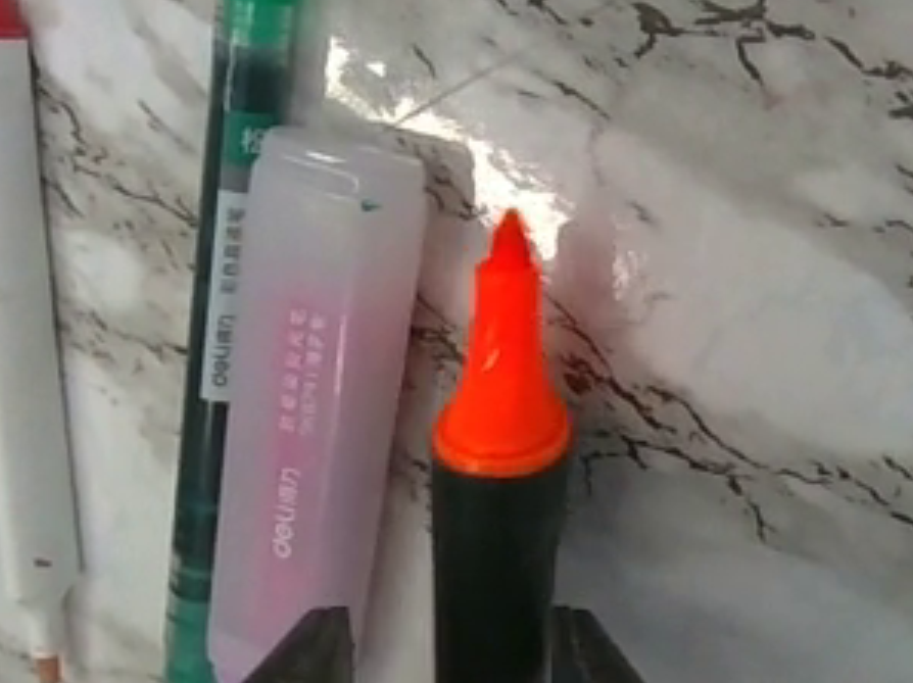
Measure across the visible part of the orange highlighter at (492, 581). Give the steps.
Actual span ≈ 1.4 cm
Opposite edges: (437, 576), (550, 587)
Span in pixels = √((550 − 437)² + (587 − 576)²) = 114 px
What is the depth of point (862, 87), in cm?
13.1
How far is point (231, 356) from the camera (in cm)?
16.3
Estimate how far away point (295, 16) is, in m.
0.153
